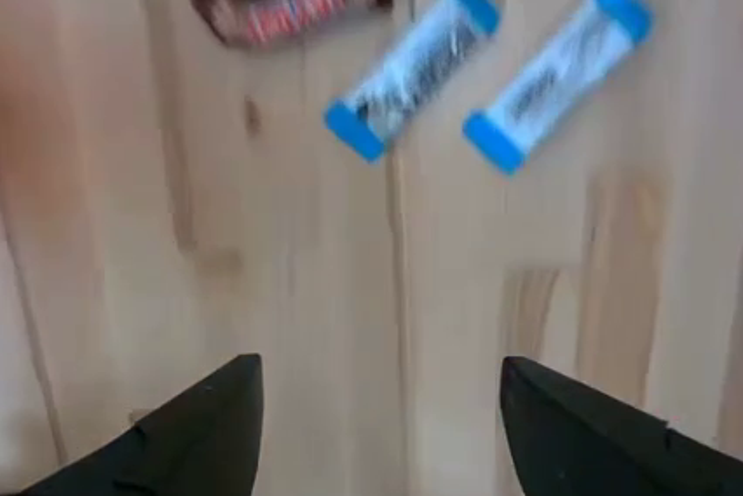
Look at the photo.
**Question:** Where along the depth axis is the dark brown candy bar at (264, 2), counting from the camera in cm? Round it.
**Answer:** 26 centimetres

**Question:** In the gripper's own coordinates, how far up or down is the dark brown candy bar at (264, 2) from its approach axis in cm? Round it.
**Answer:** 9 centimetres up

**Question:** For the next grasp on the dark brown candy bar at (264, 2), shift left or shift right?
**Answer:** Left

